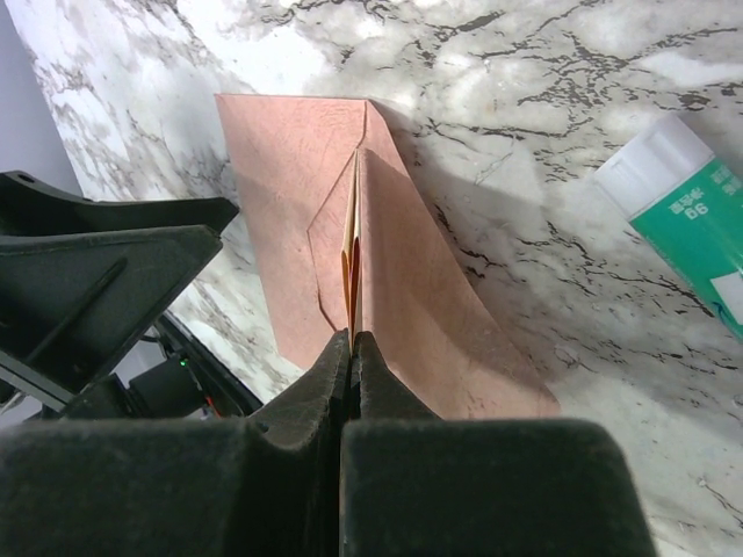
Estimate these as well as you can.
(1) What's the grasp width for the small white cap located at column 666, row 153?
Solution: Looks like 1.2 centimeters.
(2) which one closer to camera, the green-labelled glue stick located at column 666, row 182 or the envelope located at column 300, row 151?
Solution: That would be the green-labelled glue stick.
